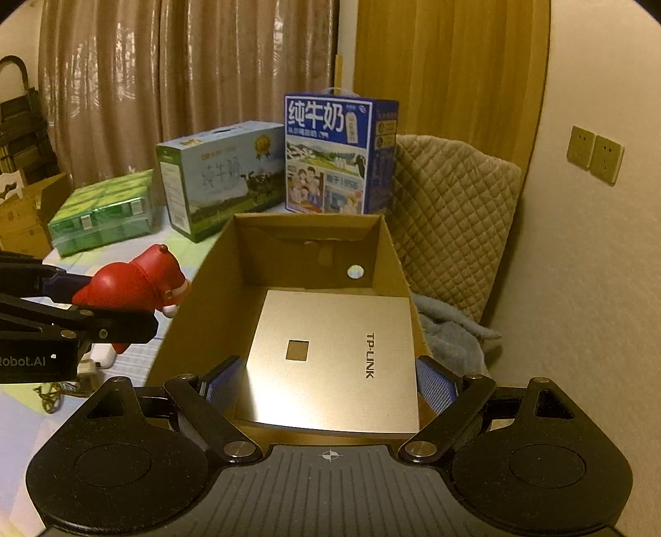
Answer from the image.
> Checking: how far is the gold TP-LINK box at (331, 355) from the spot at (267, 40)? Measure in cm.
about 151 centimetres
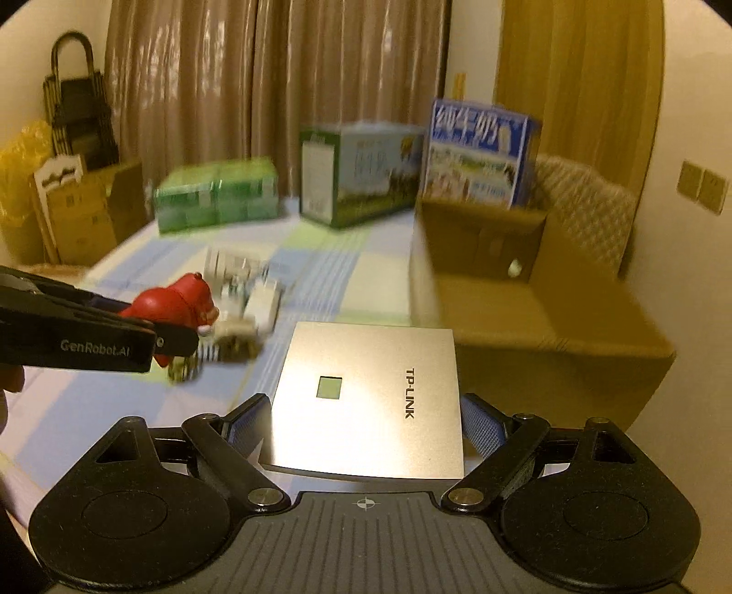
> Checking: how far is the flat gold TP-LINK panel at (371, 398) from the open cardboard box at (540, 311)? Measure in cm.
about 42 centimetres
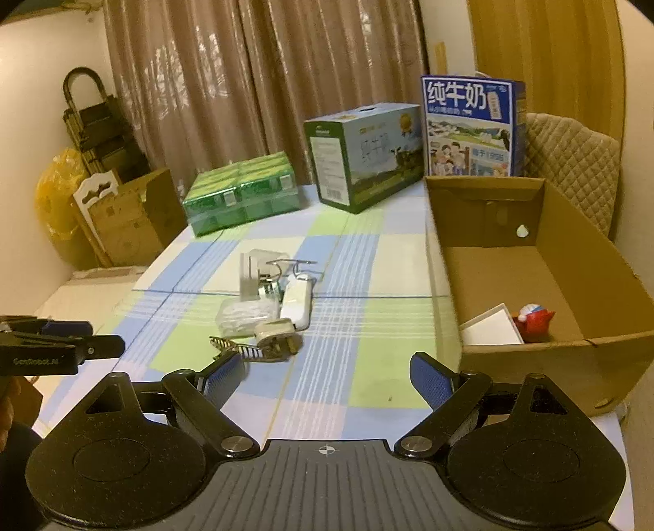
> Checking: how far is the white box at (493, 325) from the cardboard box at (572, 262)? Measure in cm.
about 17 centimetres
